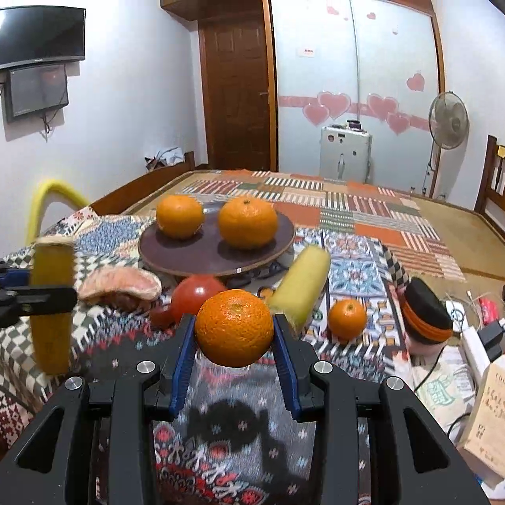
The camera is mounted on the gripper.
the larger orange located at (233, 323) span across: 34 millimeters.
more remote of the dark round plate and the larger orange located at (233, 323): The dark round plate.
